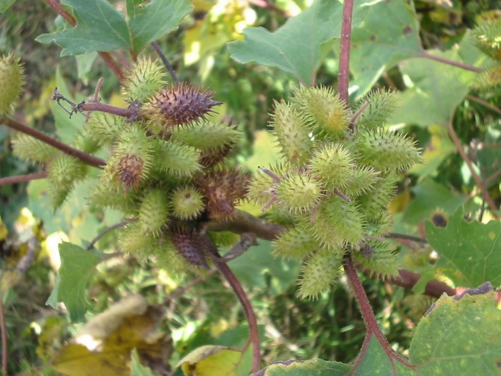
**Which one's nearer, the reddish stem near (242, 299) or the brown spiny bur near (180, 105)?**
brown spiny bur

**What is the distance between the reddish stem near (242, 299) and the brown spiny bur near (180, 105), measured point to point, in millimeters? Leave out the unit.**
86

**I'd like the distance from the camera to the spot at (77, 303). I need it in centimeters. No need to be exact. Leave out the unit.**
31

